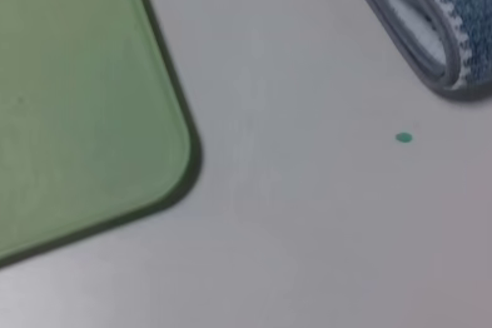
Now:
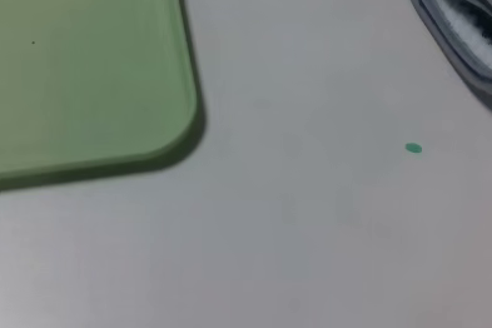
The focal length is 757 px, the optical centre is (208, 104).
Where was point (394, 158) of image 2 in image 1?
[354, 161]
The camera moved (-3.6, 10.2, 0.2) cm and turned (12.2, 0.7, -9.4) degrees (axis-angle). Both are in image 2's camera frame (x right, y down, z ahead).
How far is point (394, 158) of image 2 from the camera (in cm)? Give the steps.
Match in image 1: (354, 161)
Lens distortion: small
With the camera's turn undone = (354, 161) rotated by (-12.2, -0.7, 9.4) degrees = (325, 351)
Parallax in y = 351 − 158 = 193 px
Pixels from centre = 351 − 104 = 247 px
Depth = (focal length × move down − pixels from centre × move ahead) / parallax = (757 × 10.2 − 247 × 0.2) / 193 = (7721.4 − 49.4) / 193 = 7672 / 193 = 39.8 cm
